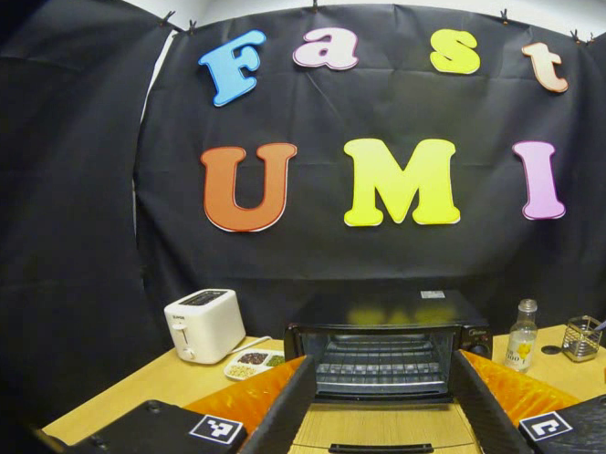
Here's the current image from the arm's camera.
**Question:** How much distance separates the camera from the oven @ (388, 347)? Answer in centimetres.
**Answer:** Around 54.6 centimetres.

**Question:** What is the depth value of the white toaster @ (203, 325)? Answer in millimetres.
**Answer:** Around 592 millimetres.

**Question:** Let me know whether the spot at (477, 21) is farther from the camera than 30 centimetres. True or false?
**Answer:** True.

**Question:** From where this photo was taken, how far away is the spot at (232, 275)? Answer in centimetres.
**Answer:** Around 85.5 centimetres.

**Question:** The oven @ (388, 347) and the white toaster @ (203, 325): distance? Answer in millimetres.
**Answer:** Around 404 millimetres.

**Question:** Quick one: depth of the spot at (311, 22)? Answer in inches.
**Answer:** Around 33.2 inches.

